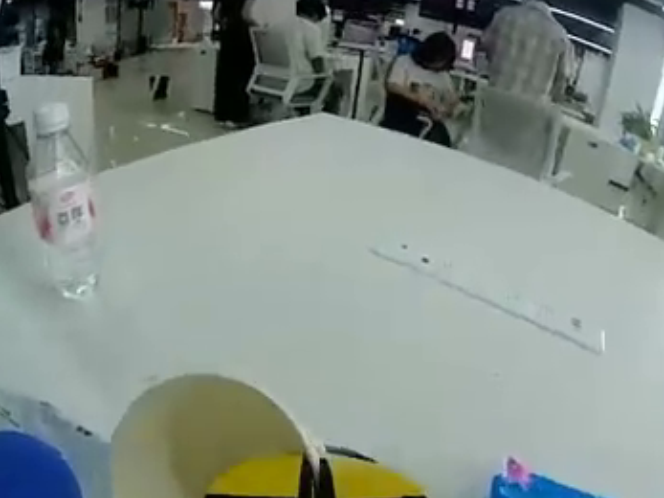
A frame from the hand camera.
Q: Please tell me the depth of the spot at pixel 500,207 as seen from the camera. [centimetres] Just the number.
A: 66.4
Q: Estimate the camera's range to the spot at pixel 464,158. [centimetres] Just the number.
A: 90.6
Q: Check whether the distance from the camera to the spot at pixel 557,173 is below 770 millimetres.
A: No.
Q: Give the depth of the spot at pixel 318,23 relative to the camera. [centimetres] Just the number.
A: 272.6
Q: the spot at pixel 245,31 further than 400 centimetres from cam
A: No.
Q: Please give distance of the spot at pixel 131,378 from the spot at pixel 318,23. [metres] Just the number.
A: 3.052
